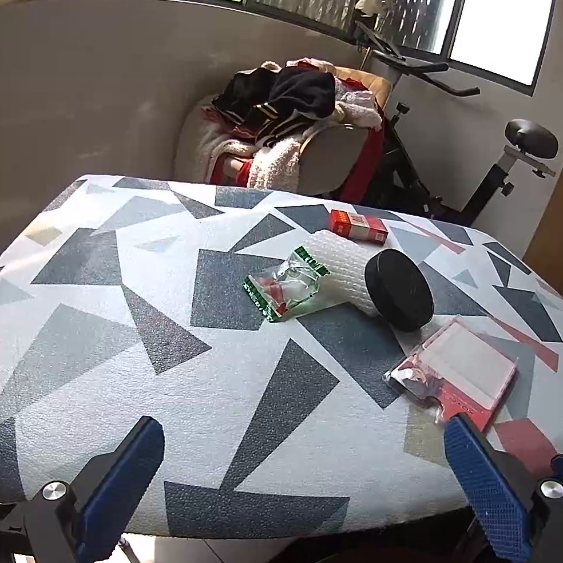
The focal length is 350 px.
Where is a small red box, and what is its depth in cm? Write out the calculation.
Position in the image: (357, 225)
Edges: (329, 221), (388, 233)
Size in pixels = √((388 − 329)² + (233 − 221)²) = 60 px
Physical size ≈ 9.6 cm
Depth = focal length × physical size ÷ size in pixels = 350 × 9.6 ÷ 60 = 56.0 cm
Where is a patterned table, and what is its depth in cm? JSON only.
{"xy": [87, 371], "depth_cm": 24.1}
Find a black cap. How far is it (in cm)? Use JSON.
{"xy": [399, 289], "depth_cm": 35.1}
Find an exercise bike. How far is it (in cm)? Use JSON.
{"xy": [497, 170], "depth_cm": 101.7}
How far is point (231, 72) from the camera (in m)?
1.101
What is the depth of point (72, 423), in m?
0.203
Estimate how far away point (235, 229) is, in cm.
48.1
